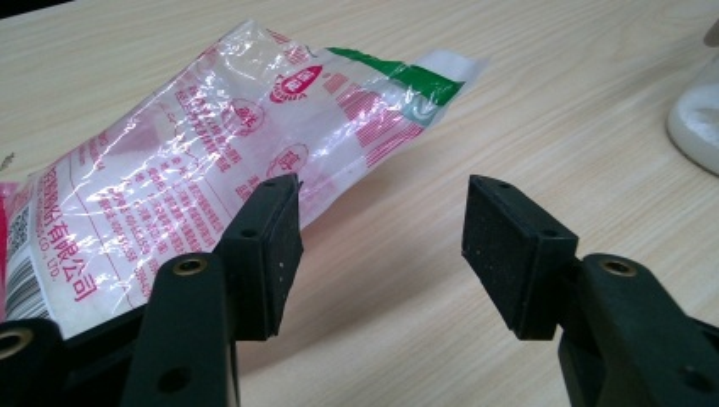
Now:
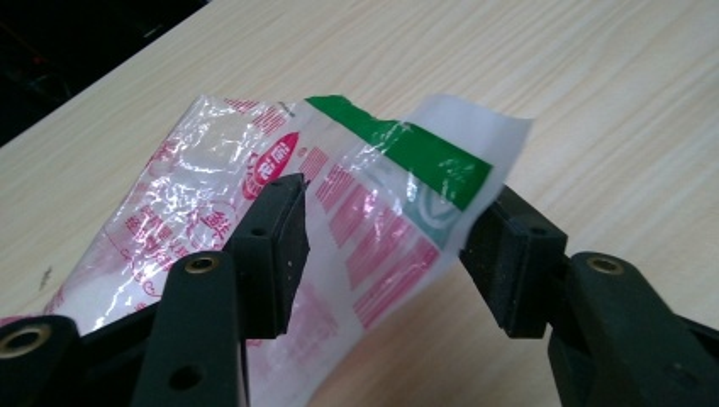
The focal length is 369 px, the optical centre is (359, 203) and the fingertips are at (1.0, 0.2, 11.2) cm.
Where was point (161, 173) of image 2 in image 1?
[208, 67]
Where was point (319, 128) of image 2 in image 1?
[340, 63]
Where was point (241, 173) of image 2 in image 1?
[269, 86]
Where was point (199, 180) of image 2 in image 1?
[237, 80]
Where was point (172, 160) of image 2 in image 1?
[219, 59]
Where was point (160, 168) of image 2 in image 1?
[208, 63]
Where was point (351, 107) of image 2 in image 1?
[365, 55]
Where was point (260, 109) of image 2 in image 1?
[291, 45]
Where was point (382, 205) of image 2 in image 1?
[387, 104]
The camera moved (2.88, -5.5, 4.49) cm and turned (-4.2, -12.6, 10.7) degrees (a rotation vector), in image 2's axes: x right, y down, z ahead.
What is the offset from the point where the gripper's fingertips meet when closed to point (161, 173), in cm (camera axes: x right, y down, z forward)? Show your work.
Match in image 1: (208, 67)
Lens distortion: small
Without the rotation = (208, 67) rotated by (4.2, 12.6, -10.7) degrees = (270, 68)
Disparity in x = 270 - 161 = 109 px
Pixels from centre = 270 - 359 = -89 px
Depth = (focal length * move right - pixels from centre * move ahead) / disparity = (369 * 2.88 - (-89) * 4.49) / 109 = (1062.72 - (-399.61)) / 109 = 1462.33 / 109 = 13.4 cm
Right of the camera = (x - centre x) * depth / focal length = (161 - 359) * 13.4 / 369 = -7.2 cm
Down from the camera = (y - centre y) * depth / focal length = (173 - 203) * 13.4 / 369 = -1.1 cm
From the fingertips = (right, down, depth) - fingertips = (-7.2, -1.1, 13.4) - (1.0, 0.2, 11.2) = (-8.2, -1.3, 2.2) cm
Would the fingertips close on that exact spot? no
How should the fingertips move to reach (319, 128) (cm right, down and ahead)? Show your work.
Match in image 1: (340, 63)
Lens distortion: small
Without the rotation = (340, 63) rotated by (4.2, 12.6, -10.7) degrees = (393, 29)
Disparity in y = 29 - 128 = -99 px
Pixels from centre = 29 - 203 = -174 px
Depth = (focal length * move down - pixels from centre * move ahead) / disparity = (369 * (-5.5) - (-174) * 4.49) / (-99) = (-2029.5 - (-781.26)) / (-99) = -1248.24 / (-99) = 12.6 cm
Right of the camera = (x - centre x) * depth / focal length = (319 - 359) * 12.6 / 369 = -1.4 cm
Down from the camera = (y - centre y) * depth / focal length = (128 - 203) * 12.6 / 369 = -2.6 cm
From the fingertips = (right, down, depth) - fingertips = (-1.4, -2.6, 12.6) - (1.0, 0.2, 11.2) = (-2.4, -2.8, 1.4) cm
Would the fingertips close on that exact spot? no
